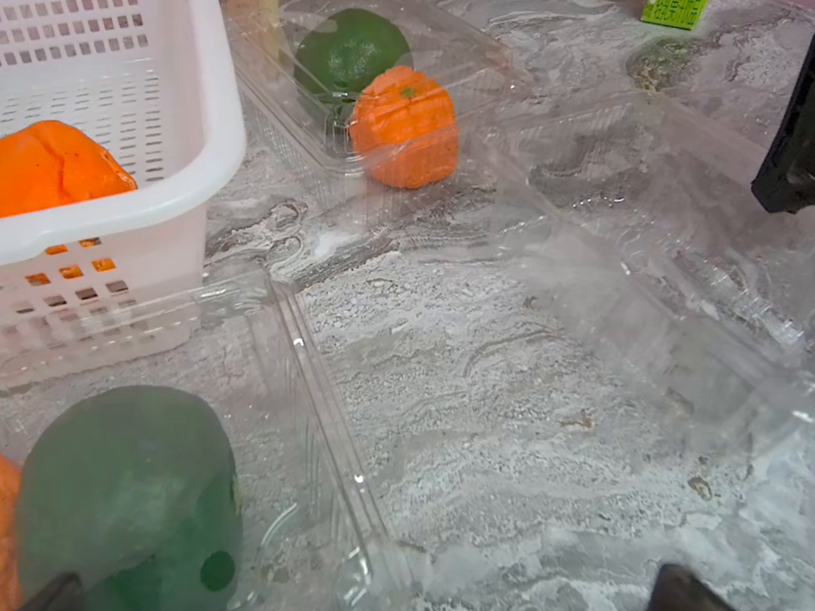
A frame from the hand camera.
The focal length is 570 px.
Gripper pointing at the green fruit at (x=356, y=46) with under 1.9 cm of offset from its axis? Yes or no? No
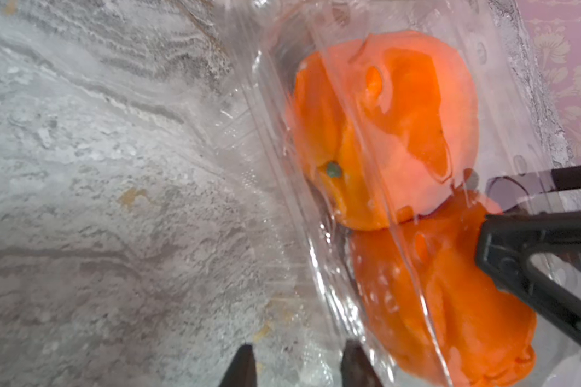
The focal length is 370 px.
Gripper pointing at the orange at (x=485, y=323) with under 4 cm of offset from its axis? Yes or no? No
